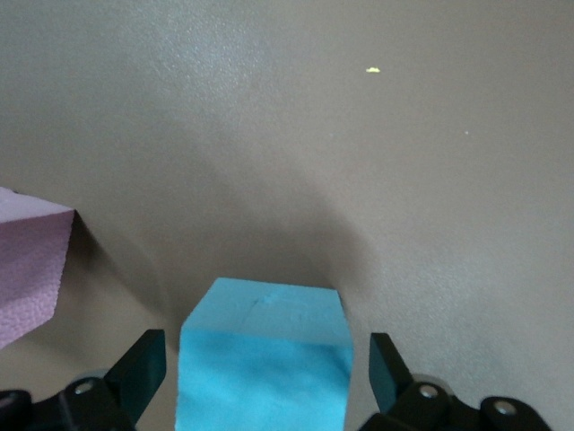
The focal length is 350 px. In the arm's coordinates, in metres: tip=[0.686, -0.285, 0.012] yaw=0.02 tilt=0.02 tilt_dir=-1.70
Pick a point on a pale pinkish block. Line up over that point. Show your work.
Pale pinkish block: at (28, 260)
Going straight down, the gripper lands at: (267, 350)
Error right in the image ≈ -0.102 m
Error up in the image ≈ 0.047 m
Image right, in the arm's axes = (cos(yaw), sin(yaw)) = (cos(0.02), sin(0.02)) = (1.000, 0.020)
Image up, in the arm's axes = (-sin(yaw), cos(yaw)) = (-0.020, 1.000)
Move = error right · image right + error up · image up = -0.102 · (1.000, 0.020) + 0.047 · (-0.020, 1.000) = (-0.103, 0.045) m
Target = tip + move = (0.686, -0.285) + (-0.103, 0.045) = (0.583, -0.240) m
Length of the move = √((-0.103)² + 0.045²) = 0.112 m
Lined up before the move (within 0.02 m)? 0.112 ≥ 0.02, so no
